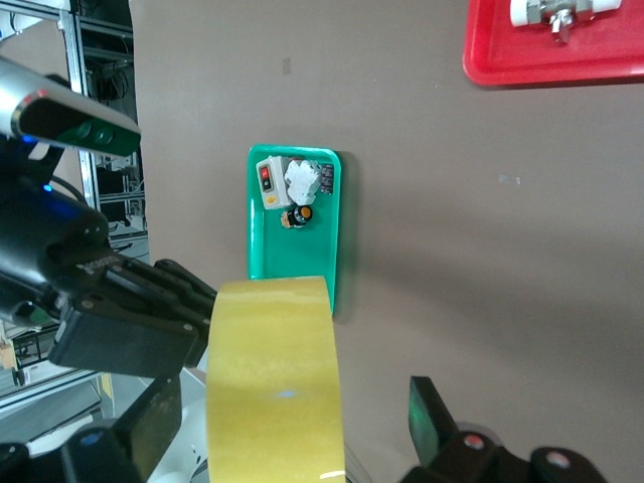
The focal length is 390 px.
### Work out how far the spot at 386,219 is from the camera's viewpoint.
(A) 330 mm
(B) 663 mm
(B) 663 mm

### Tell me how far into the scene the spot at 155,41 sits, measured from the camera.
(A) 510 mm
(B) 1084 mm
(B) 1084 mm

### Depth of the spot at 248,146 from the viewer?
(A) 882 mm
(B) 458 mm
(A) 882 mm

